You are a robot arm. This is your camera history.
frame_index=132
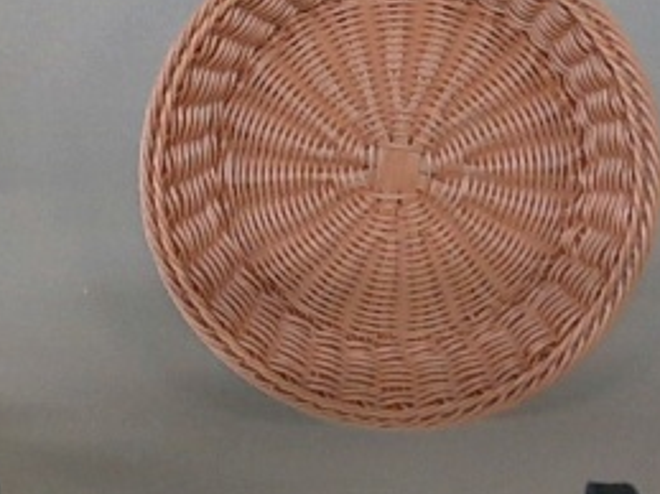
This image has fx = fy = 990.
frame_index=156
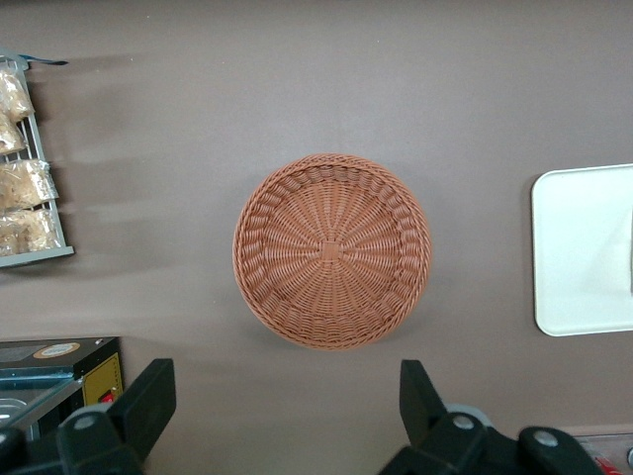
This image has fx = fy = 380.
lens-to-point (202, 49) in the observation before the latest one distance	55.4 centimeters
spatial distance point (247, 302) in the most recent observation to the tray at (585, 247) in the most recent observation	53.8 centimeters
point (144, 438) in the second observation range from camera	12.3 centimeters
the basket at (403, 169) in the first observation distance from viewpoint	59.3 centimeters
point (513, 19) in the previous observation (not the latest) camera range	56.6 centimeters
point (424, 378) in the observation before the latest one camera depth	59.7 centimeters
